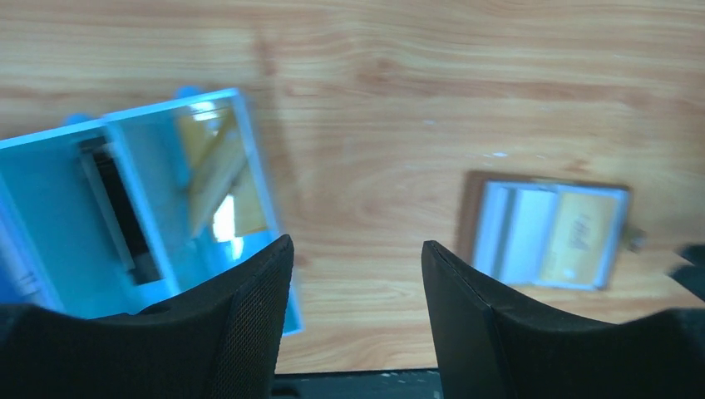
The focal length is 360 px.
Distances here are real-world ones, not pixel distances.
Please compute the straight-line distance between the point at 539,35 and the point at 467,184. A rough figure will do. about 5 inches
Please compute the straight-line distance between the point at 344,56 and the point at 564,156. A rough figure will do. about 8 inches
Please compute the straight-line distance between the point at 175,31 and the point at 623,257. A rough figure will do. about 17 inches
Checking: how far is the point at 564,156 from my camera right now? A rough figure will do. about 12 inches
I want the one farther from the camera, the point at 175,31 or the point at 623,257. the point at 623,257
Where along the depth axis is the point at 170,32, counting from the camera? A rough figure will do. about 10 inches
